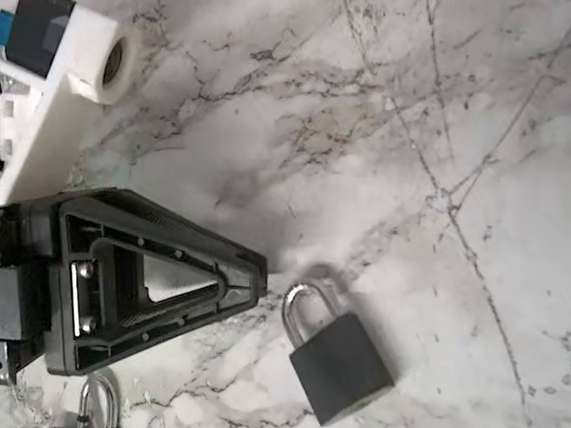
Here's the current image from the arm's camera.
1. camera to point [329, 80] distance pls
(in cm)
24.8 centimetres.
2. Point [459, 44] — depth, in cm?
21.8 centimetres.
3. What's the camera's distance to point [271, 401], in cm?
24.2 centimetres.
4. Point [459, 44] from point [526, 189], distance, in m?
0.054 metres.
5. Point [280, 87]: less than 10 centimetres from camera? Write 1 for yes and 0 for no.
0
